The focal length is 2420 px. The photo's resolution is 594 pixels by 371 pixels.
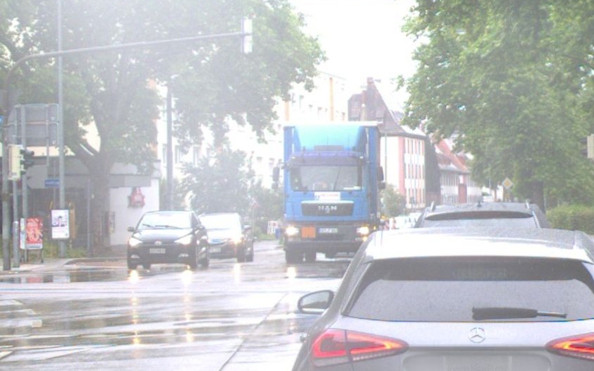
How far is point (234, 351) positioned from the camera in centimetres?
1054

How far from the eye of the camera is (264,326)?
34.7 feet

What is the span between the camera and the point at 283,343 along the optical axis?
10.5 meters

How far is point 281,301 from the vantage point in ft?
34.4

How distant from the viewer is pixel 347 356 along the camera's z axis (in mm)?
10662

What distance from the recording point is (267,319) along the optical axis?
10545mm

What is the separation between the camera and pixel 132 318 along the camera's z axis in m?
10.5

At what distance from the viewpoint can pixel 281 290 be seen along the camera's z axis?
34.5 ft

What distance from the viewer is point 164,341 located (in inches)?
409
